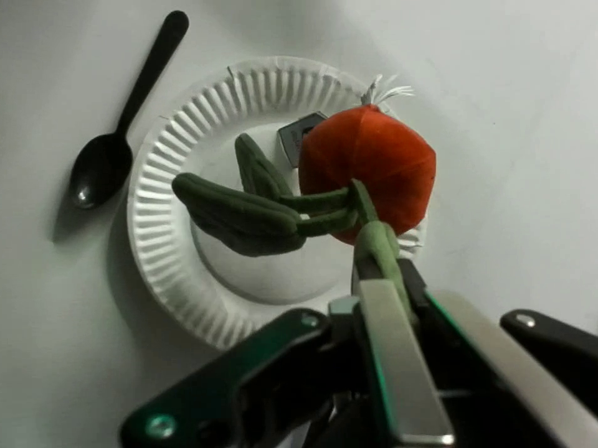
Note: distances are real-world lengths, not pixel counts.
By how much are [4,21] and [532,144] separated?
1.346 ft

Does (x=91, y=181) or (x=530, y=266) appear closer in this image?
(x=91, y=181)

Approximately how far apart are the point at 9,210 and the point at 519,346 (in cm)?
34.4

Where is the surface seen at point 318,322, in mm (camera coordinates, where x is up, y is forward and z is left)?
(-25, 116, -5)

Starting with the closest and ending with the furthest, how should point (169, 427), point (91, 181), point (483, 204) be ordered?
point (169, 427)
point (91, 181)
point (483, 204)

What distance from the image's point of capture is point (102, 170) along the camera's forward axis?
33.0 cm

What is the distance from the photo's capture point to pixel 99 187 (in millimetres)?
330

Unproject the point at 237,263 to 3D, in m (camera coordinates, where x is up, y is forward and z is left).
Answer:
(-0.030, 0.350, 0.047)

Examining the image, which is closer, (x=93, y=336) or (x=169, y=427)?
(x=169, y=427)

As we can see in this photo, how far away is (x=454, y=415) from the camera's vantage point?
0.276 ft

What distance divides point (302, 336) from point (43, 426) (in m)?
0.325

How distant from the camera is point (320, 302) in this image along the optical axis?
360 mm

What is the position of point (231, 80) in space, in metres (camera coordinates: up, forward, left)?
(0.107, 0.340, 0.050)

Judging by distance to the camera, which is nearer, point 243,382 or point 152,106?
point 243,382

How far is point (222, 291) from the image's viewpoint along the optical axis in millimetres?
352

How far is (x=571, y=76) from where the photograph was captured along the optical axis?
0.378 metres

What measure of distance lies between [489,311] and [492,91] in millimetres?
183

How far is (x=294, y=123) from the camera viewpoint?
350 millimetres

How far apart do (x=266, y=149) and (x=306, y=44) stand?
0.279 ft

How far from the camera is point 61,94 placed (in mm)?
328

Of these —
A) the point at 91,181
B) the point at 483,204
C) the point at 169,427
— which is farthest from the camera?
the point at 483,204

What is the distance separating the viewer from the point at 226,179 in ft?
1.137

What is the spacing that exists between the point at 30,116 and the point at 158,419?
31.6 centimetres
